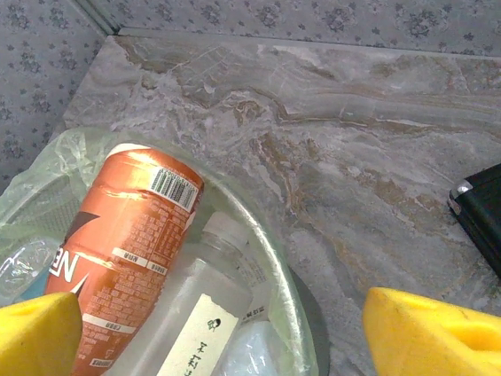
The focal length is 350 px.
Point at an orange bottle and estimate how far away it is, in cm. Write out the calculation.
Position in the image: (125, 235)
Edge pixels: (64, 243), (160, 291)
Size in pixels = √((160 - 64)² + (291 - 243)²) = 107 px
Physical size ≈ 5.3 cm
Distance from the camera = focal length × physical size / size in pixels = 350 × 5.3 / 107 = 17.3 cm
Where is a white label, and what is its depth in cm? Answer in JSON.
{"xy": [191, 362], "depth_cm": 18.5}
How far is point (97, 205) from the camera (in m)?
0.169
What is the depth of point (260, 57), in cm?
59.6
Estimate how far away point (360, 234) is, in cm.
42.5
